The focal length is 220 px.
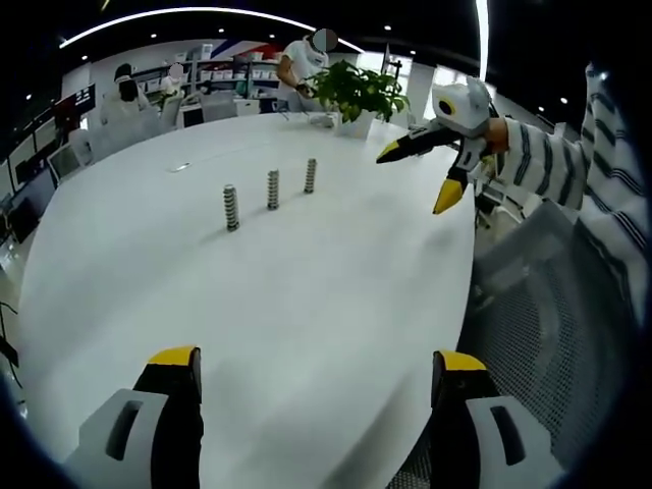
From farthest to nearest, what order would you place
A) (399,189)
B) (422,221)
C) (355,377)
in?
1. (399,189)
2. (422,221)
3. (355,377)

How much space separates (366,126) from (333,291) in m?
0.802

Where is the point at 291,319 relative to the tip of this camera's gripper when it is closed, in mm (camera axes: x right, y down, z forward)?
(-29, -2, 62)

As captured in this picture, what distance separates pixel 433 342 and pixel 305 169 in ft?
1.274

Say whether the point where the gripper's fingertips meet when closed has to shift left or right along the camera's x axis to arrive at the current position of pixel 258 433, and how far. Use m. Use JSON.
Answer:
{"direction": "left", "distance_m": 0.046}

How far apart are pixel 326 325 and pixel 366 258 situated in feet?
0.336

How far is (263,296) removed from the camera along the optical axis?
190mm

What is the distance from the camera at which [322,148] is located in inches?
22.68

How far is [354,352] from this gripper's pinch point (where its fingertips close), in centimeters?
5.7

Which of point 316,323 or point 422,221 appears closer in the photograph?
point 316,323

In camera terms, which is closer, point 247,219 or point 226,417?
point 226,417

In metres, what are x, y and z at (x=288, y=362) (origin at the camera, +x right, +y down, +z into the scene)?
(-0.025, 0.084, 0.149)

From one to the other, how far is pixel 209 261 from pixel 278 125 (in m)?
0.806

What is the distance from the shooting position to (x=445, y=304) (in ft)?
0.693

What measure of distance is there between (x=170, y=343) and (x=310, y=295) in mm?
136

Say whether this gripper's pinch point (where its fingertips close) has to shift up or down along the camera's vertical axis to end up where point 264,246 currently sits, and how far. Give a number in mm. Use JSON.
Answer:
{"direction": "up", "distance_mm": 67}

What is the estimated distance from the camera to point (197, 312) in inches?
6.46

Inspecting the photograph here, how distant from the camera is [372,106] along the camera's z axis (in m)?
0.679

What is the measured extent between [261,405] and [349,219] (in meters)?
0.256

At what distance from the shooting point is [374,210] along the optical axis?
0.337 m

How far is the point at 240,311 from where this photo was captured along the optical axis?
17.4 cm

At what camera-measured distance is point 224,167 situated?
0.397 meters

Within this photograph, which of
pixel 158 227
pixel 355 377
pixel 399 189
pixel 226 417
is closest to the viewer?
pixel 226 417

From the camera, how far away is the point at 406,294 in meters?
0.215

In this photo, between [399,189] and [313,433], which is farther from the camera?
[399,189]

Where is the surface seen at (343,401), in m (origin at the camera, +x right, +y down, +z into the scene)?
(0.017, 0.109, 0.130)

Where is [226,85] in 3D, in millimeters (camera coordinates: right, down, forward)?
(-2199, -3920, 3507)
